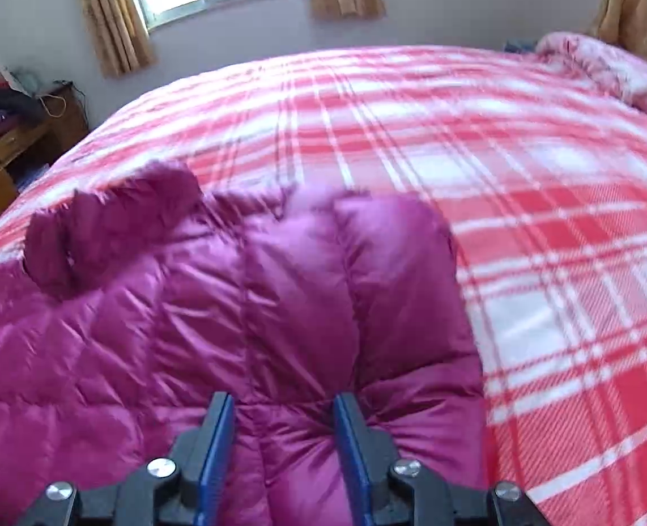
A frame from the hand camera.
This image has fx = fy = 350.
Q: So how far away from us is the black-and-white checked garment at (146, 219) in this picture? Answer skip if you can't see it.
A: skip
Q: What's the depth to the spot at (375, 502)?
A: 0.066 m
